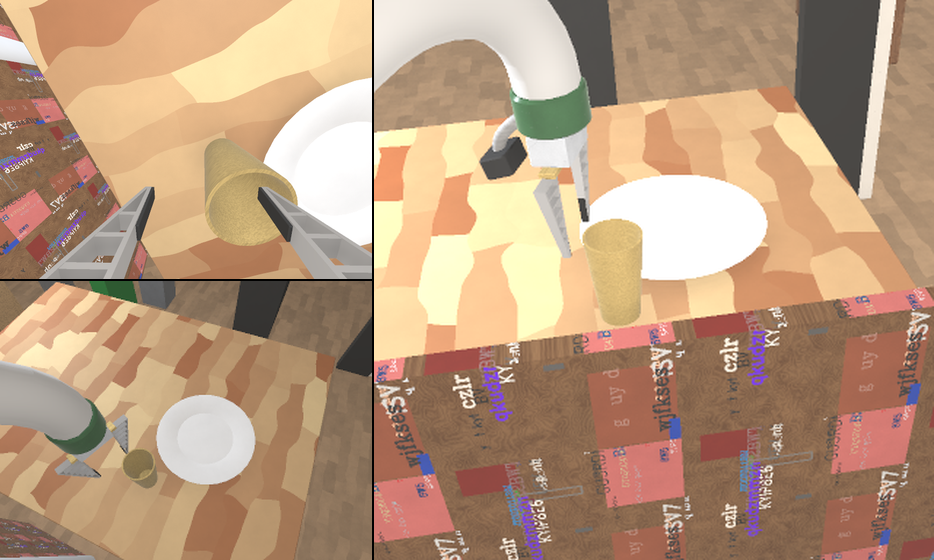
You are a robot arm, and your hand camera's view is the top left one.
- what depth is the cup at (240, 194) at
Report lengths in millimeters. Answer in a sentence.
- The cup at (240, 194) has a depth from the camera of 185 mm.
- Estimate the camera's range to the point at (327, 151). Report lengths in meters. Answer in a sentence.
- The estimated depth of the point at (327, 151) from the camera is 0.228 m.
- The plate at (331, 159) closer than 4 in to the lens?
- Nope.
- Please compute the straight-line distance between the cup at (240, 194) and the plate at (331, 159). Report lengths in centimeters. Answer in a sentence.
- The actual distance between the cup at (240, 194) and the plate at (331, 159) is close to 15.4 cm.
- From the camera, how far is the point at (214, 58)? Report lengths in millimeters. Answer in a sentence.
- The point at (214, 58) is at a depth of 200 mm.
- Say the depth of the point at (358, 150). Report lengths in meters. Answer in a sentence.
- From the viewpoint of this photo, the point at (358, 150) is 0.227 m away.
